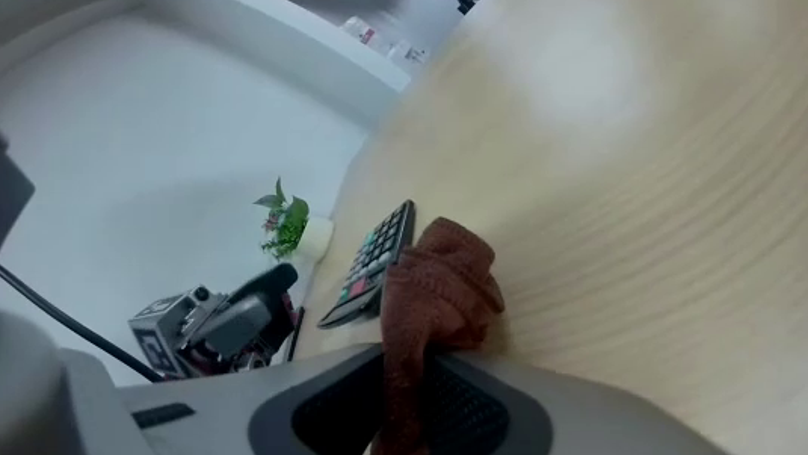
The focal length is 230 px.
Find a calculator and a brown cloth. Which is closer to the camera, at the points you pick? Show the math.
Calculator: at (370, 257), depth: about 25.2 cm
Brown cloth: at (420, 297), depth: about 9.5 cm
Depths: 9.5 < 25.2
Closer to the camera: brown cloth
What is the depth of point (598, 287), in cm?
8.5
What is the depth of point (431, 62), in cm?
57.2
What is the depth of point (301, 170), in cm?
81.5
